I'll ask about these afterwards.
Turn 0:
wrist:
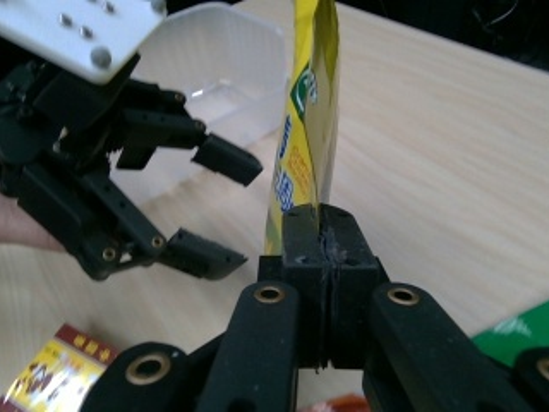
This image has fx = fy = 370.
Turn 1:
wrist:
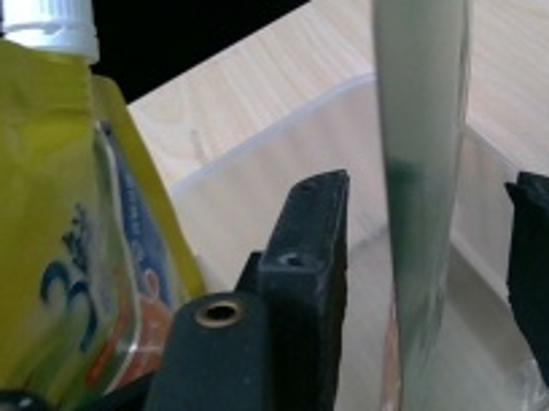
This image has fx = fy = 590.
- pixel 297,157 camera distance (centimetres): 25.6
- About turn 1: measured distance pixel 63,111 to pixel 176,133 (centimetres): 26.8
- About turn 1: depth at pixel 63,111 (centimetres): 14.8
